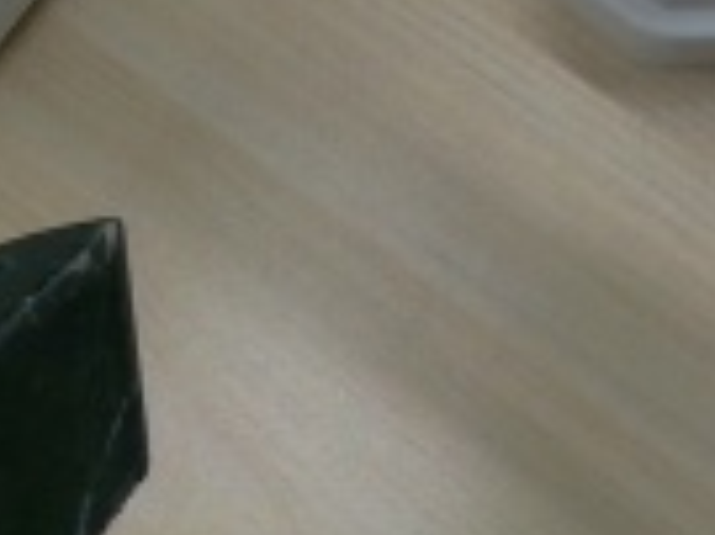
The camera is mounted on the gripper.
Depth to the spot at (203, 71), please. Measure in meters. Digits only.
0.191
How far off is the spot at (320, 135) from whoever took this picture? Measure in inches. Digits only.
7.3
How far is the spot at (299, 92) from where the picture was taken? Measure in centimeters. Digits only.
18.7
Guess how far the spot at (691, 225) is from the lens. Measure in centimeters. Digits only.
17.4
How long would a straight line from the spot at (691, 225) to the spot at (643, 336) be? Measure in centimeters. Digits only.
1.9
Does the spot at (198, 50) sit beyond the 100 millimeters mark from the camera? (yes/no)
yes
